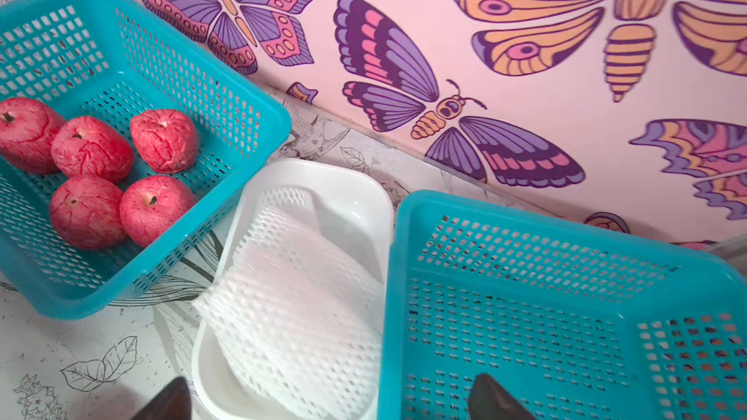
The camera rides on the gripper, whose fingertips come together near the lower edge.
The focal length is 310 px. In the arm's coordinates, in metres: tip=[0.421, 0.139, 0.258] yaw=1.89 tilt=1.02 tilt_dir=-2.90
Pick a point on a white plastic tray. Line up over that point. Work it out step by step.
White plastic tray: at (354, 209)
Spot straight below the gripper: (304, 412)
Error right in the image ≈ 0.053 m
Error up in the image ≈ 0.207 m
Image right, in the arm's axes = (cos(yaw), sin(yaw)) = (cos(1.89), sin(1.89)) = (-0.314, 0.949)
Image up, in the arm's axes = (-sin(yaw), cos(yaw)) = (-0.949, -0.314)
Move = error right * image right + error up * image up = 0.053 * (-0.314, 0.949) + 0.207 * (-0.949, -0.314) = (-0.213, -0.015) m
Goal = tip + move = (0.421, 0.139) + (-0.213, -0.015) = (0.208, 0.124) m
Length of the move = sqrt((-0.213)^2 + (-0.015)^2) = 0.214 m
Lined up already (within 0.02 m)? 0.214 >= 0.02, so no
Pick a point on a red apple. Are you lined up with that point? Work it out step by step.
Red apple: at (158, 197)
Spot straight below the gripper: (304, 412)
Error right in the image ≈ -0.152 m
Error up in the image ≈ 0.168 m
Image right, in the arm's axes = (cos(yaw), sin(yaw)) = (cos(1.89), sin(1.89)) = (-0.314, 0.949)
Image up, in the arm's axes = (-sin(yaw), cos(yaw)) = (-0.949, -0.314)
Move = error right * image right + error up * image up = -0.152 * (-0.314, 0.949) + 0.168 * (-0.949, -0.314) = (-0.112, -0.197) m
Goal = tip + move = (0.421, 0.139) + (-0.112, -0.197) = (0.309, -0.058) m
Length of the move = sqrt((-0.112)^2 + (-0.197)^2) = 0.227 m
Lined up (within 0.02 m)? 0.227 >= 0.02, so no
